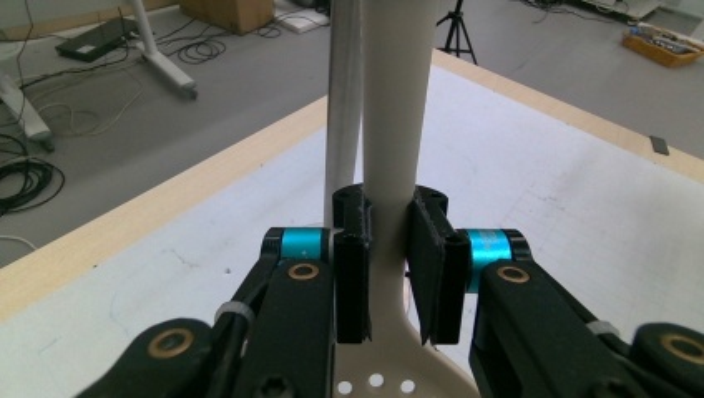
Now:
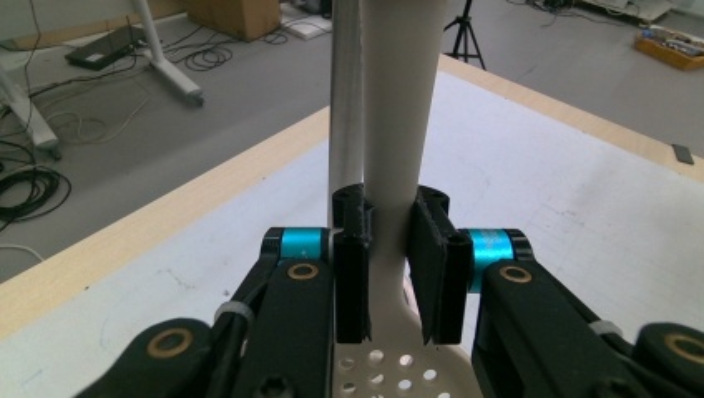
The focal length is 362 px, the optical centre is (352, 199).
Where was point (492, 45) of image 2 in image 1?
[484, 41]
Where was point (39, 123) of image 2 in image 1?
[31, 115]
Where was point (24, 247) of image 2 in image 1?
[17, 238]
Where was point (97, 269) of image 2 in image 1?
[104, 249]
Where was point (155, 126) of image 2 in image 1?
[148, 119]
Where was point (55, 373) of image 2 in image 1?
[70, 342]
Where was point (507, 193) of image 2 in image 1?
[493, 180]
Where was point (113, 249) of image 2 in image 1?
[119, 230]
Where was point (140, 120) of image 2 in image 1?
[133, 112]
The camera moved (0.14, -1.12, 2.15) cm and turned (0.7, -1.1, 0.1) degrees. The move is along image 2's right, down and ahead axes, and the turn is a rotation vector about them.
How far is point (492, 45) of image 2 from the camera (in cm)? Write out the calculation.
Same point in image 1: (484, 41)
Lens distortion: small
Corrected for the turn = (484, 41) rotated by (-0.7, 1.1, -0.1) degrees = (491, 45)
Disparity in x = 491 − 492 = -1 px, too small to triangulate
Depth ≈ 232.3 cm
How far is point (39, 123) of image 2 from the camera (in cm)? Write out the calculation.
Same point in image 1: (31, 115)
Lens distortion: small
Corrected for the turn = (31, 115) rotated by (-0.7, 1.1, -0.1) degrees = (44, 122)
Disparity in x = 44 − 39 = 5 px, too small to triangulate
Depth ≈ 136.2 cm
